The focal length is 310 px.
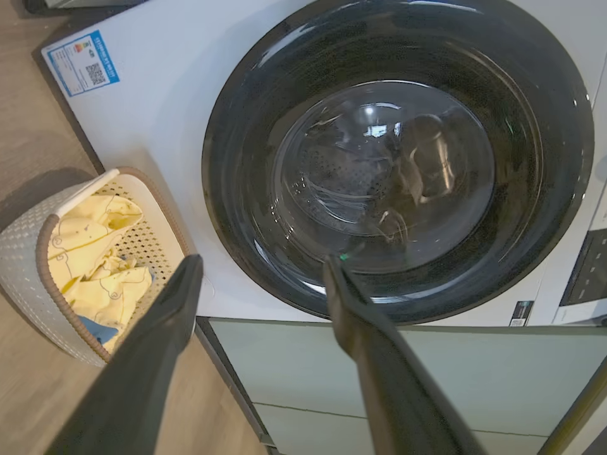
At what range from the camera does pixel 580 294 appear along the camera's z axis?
0.491 m

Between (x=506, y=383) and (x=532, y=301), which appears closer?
(x=532, y=301)

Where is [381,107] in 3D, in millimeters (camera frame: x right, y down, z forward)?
(98, -151, 402)

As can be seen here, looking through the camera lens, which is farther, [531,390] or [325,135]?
[531,390]

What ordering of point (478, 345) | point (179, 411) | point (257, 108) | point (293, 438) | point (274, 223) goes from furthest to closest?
1. point (293, 438)
2. point (179, 411)
3. point (478, 345)
4. point (274, 223)
5. point (257, 108)

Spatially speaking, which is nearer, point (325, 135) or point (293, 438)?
point (325, 135)

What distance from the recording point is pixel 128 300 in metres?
0.486

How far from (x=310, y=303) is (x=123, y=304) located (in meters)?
0.310

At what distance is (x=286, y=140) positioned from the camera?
43.3 cm

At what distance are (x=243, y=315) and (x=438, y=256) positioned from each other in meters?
0.413

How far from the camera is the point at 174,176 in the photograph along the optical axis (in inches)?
19.51

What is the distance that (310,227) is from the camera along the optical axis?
0.530 meters

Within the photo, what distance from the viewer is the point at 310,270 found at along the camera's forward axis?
20.72 inches

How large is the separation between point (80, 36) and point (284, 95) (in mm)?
312

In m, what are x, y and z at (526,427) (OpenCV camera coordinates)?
(0.501, 0.451, 0.742)

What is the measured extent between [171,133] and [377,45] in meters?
0.307

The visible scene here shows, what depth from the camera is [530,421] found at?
72.2cm

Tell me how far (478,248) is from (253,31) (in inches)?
16.31

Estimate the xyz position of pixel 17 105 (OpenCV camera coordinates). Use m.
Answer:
(-0.426, -0.184, 0.400)

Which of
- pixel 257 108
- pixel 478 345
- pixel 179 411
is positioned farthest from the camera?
pixel 179 411

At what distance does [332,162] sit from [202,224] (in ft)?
0.842

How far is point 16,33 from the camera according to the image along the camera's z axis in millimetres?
403

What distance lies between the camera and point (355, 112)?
0.411 meters
